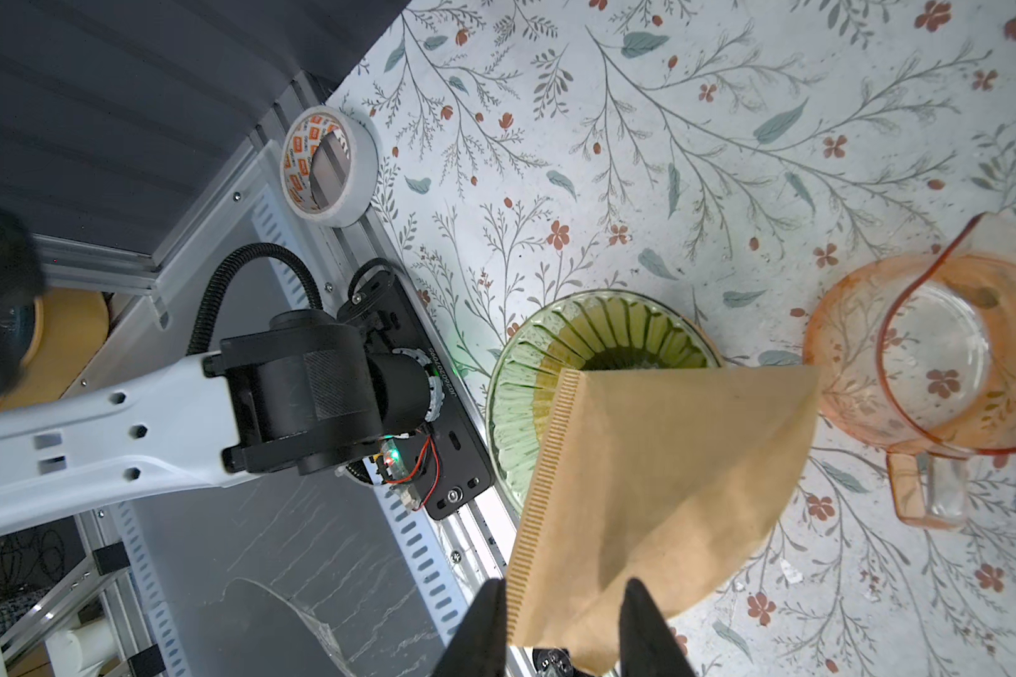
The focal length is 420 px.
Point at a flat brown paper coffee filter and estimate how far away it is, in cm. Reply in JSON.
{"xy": [660, 462], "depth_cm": 13.1}
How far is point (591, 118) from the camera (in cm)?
31.2
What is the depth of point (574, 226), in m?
0.32
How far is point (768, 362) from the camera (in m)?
0.28
